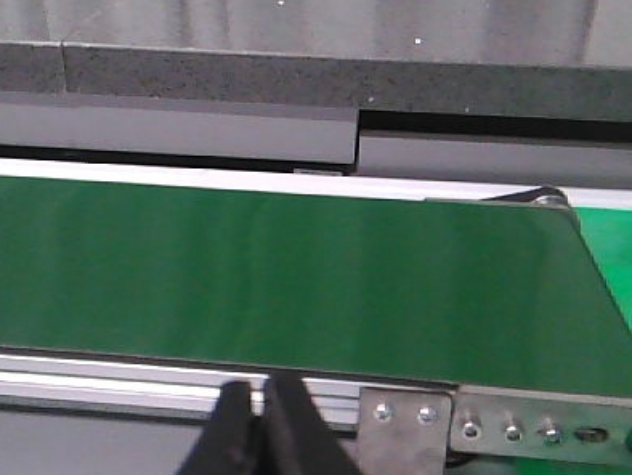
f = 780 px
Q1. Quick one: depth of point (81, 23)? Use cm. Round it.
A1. 62 cm

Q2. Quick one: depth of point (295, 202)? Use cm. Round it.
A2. 42 cm

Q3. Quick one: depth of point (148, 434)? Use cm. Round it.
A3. 37 cm

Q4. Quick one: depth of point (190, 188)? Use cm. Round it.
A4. 43 cm

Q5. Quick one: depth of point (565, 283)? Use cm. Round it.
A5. 36 cm

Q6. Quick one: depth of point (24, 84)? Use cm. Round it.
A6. 58 cm

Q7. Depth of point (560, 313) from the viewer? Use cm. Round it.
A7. 34 cm

